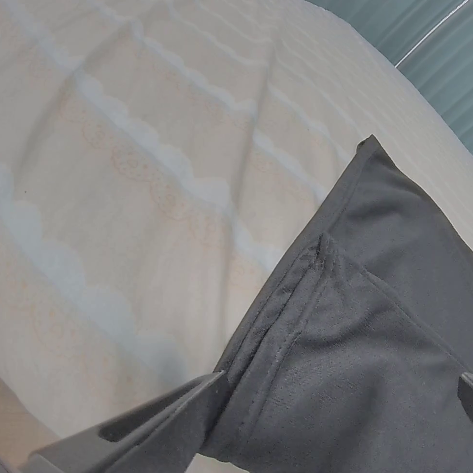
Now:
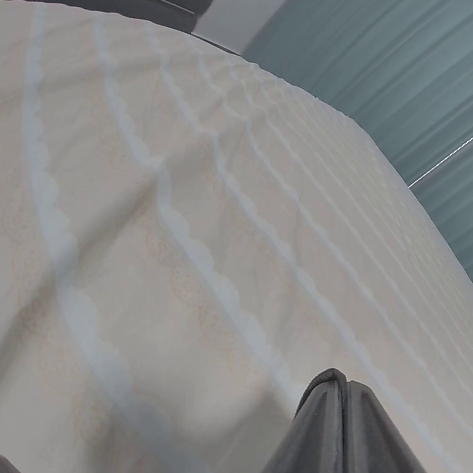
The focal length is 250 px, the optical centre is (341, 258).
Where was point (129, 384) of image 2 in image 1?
[307, 115]
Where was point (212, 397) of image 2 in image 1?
[337, 127]
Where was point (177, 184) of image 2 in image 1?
[278, 50]
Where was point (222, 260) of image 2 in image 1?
[316, 82]
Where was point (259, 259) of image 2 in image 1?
[330, 85]
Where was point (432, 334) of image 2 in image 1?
[432, 151]
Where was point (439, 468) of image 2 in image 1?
[452, 213]
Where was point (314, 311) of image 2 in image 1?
[363, 112]
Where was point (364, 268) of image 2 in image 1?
[380, 102]
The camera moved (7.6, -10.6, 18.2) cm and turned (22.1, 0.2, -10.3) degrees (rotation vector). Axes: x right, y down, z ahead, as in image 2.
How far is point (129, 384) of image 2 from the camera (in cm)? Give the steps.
Match in image 1: (307, 115)
Lens distortion: too large to triangulate
Estimated depth ≈ 8.2 cm
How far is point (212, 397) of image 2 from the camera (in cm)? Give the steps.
Match in image 1: (337, 127)
Lens distortion: too large to triangulate
Estimated depth ≈ 10.9 cm
